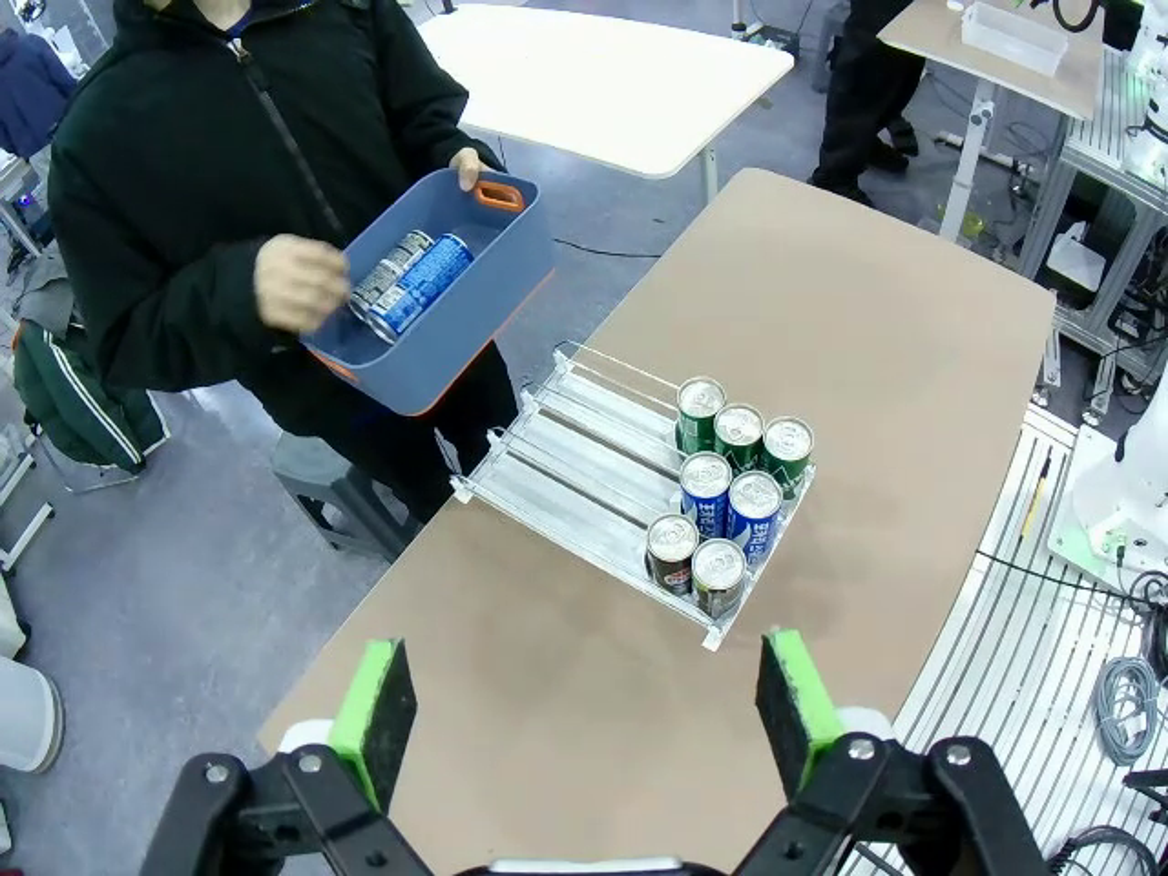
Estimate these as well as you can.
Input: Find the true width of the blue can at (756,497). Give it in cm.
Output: 4.8
